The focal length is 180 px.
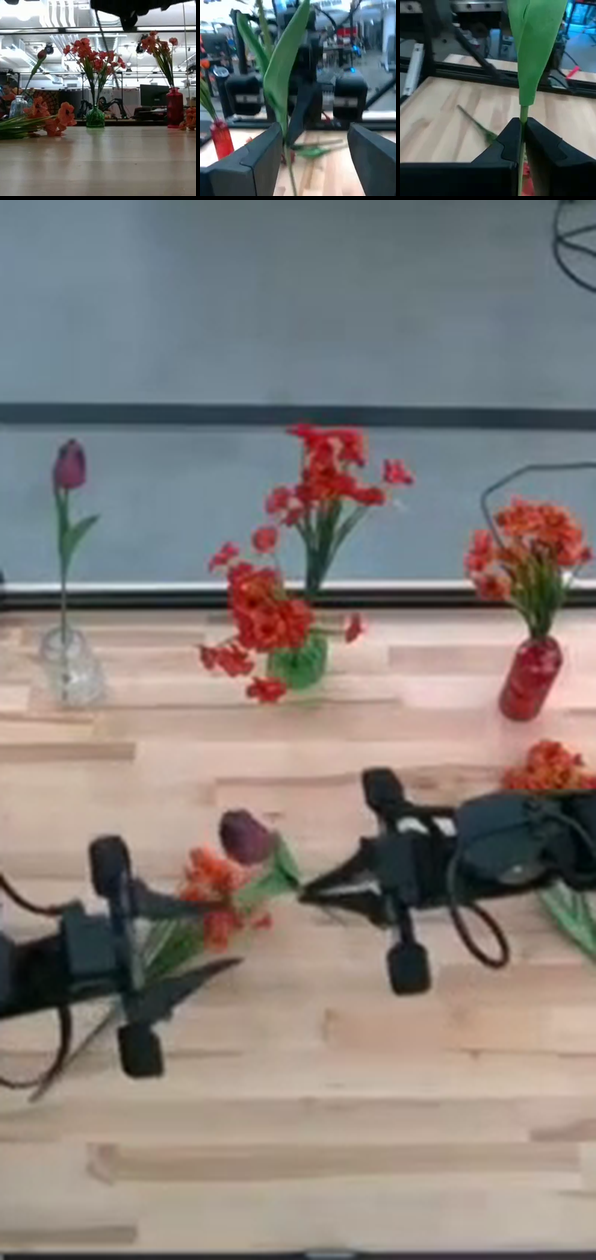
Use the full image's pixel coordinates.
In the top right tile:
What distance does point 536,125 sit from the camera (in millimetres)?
91

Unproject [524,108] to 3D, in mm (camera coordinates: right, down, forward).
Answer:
(15, 6, 99)

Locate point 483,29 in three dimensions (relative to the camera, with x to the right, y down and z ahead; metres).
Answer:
(-0.018, -0.086, 0.220)

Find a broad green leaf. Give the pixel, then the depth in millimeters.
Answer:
[534,49], 87 millimeters

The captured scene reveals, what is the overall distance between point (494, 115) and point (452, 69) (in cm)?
26.5

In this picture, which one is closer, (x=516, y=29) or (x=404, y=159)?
(x=516, y=29)

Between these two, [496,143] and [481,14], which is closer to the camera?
[496,143]

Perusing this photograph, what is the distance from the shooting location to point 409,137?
1.246 ft

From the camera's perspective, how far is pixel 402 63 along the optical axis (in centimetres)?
61.5

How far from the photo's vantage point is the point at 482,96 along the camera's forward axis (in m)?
0.517

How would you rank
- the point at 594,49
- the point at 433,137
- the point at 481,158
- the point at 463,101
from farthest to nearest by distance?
the point at 594,49 > the point at 463,101 > the point at 433,137 > the point at 481,158

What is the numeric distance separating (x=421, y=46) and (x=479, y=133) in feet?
1.033

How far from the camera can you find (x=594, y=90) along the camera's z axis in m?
0.564

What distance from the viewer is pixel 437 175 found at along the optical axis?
0.111ft

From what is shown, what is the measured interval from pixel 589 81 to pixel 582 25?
3.893m

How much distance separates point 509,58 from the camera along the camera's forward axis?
106.62 inches

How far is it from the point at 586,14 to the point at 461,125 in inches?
166.75

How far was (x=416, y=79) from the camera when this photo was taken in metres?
0.524
